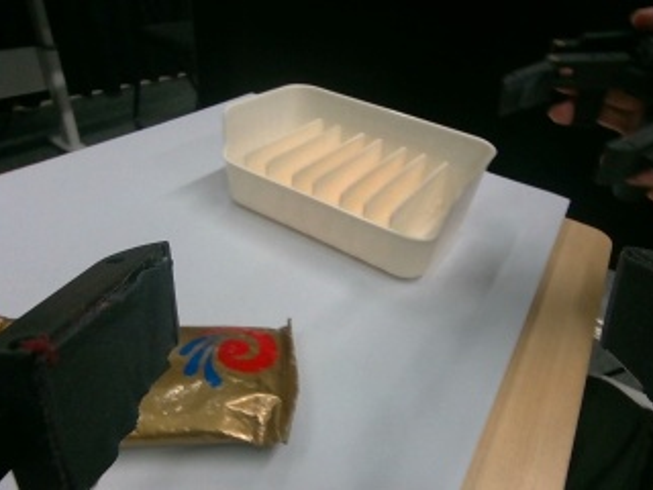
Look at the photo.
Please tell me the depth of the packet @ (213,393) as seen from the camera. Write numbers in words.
Two hundred forty-eight millimetres.
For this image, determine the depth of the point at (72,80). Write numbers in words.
Two thousand one hundred forty-two millimetres.
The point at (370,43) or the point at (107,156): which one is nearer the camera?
The point at (107,156).
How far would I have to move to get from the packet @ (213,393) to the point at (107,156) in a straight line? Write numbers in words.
Three hundred sixty-six millimetres.
